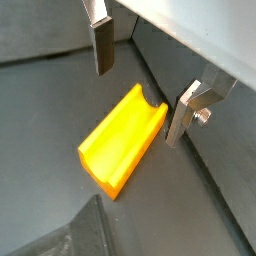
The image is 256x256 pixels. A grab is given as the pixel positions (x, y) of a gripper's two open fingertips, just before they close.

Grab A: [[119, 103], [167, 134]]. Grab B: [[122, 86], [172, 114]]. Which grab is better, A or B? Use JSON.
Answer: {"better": "A", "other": "slips"}

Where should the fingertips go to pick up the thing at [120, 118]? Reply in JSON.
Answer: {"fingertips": [[112, 108], [159, 156]]}

